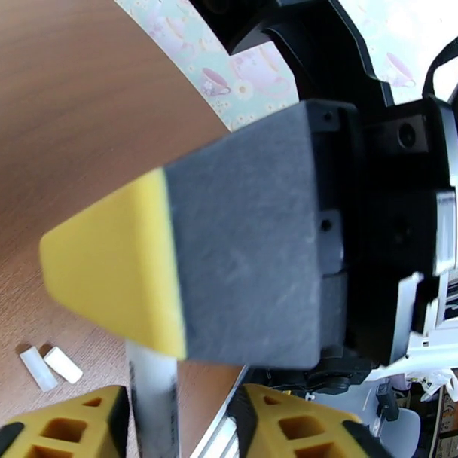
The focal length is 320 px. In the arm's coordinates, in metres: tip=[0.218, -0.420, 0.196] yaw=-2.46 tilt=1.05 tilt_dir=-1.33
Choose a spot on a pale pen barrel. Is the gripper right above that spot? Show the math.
Pale pen barrel: at (152, 377)
Going straight down, the gripper lands at: (53, 374)
Offset right in the image ≈ -0.020 m (as if seen from straight overhead; perspective puts the point's pixel right of the landing spot)
Offset up in the image ≈ 0.006 m
Image right, in the arm's axes = (cos(yaw), sin(yaw)) = (cos(-2.46), sin(-2.46)) = (-0.777, -0.630)
Image up, in the arm's axes = (-sin(yaw), cos(yaw)) = (0.630, -0.777)
Move = offset right × image right + offset up × image up = -0.020 × (-0.777, -0.630) + 0.006 × (0.630, -0.777) = (0.019, 0.008) m
Target = tip + move = (0.218, -0.420) + (0.019, 0.008) = (0.237, -0.412) m
Length of the move = √(0.019² + 0.008²) = 0.021 m
Lined up (within 0.02 m)? 0.021 ≥ 0.02, so no
